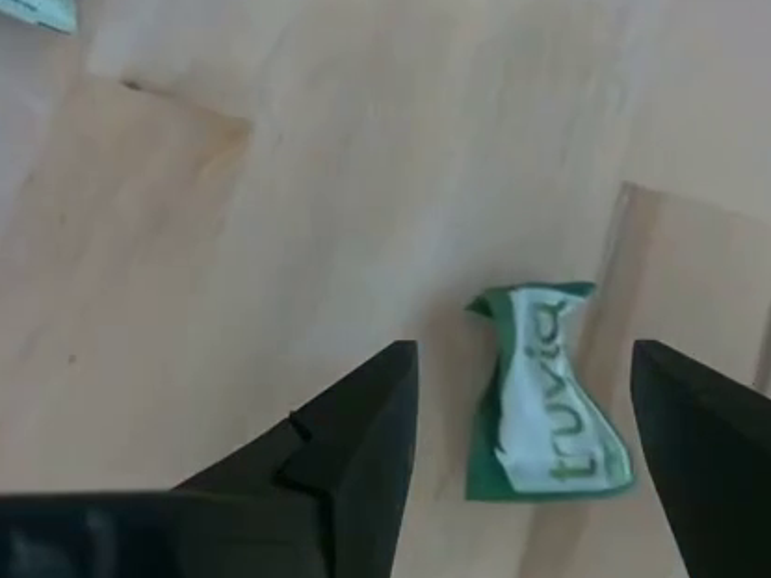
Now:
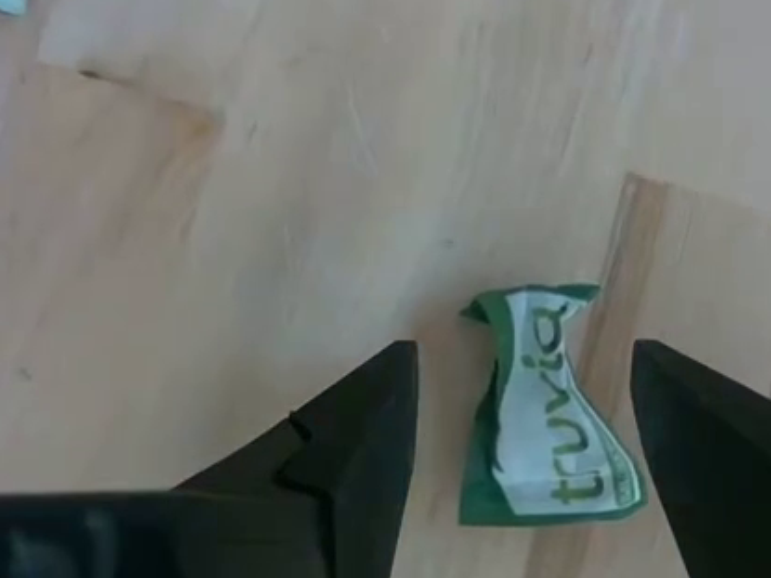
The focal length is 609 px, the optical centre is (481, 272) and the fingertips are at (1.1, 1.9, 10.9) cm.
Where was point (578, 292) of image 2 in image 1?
[576, 289]
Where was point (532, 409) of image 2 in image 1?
[532, 395]
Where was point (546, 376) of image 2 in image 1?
[545, 365]
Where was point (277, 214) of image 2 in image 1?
[301, 217]
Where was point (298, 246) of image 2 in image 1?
[320, 246]
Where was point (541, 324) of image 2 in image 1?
[541, 318]
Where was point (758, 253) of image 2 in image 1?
[744, 255]
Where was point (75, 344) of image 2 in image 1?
[114, 334]
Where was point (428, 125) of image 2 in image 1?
[439, 135]
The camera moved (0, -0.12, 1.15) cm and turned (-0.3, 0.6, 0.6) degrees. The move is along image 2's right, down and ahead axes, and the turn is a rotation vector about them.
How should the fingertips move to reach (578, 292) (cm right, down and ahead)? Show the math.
Match in image 1: (576, 289)
Lens distortion: small
Corrected for the turn = (576, 289) rotated by (0.3, -0.6, -0.6) degrees = (570, 285)
Disparity in x = 570 - 578 = -8 px, too small to triangulate
Depth ~ 12.2 cm
Right of the camera = (x - centre x) * depth / focal length = (578 - 481) * 12.2 / 609 = 1.9 cm
Down from the camera = (y - centre y) * depth / focal length = (292 - 272) * 12.2 / 609 = 0.4 cm
Offset = (right, down, depth) - fingertips = (1.9, 0.4, 12.2) - (1.1, 1.9, 10.9) = (0.8, -1.5, 1.3) cm
If I closed now, would that point be between the fingertips? no
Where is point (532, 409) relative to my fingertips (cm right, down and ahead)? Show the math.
Match in image 1: (532, 395)
Lens distortion: small
Corrected for the turn = (532, 395) rotated by (0.3, -0.6, -0.6) degrees = (527, 391)
Disparity in y = 391 - 409 = -18 px
Pixels from centre = 391 - 272 = 119 px
Depth = (focal length * move down - pixels from centre * move ahead) / disparity = (609 * (-0.12) - 119 * 1.15) / (-18) = (-73.08 - 136.85) / (-18) = -209.93 / (-18) = 11.7 cm
Right of the camera = (x - centre x) * depth / focal length = (532 - 481) * 11.7 / 609 = 1.0 cm
Down from the camera = (y - centre y) * depth / focal length = (409 - 272) * 11.7 / 609 = 2.6 cm
Offset = (right, down, depth) - fingertips = (1.0, 2.6, 11.7) - (1.1, 1.9, 10.9) = (-0.1, 0.7, 0.8) cm
If I closed now, would that point be between the fingertips? maybe
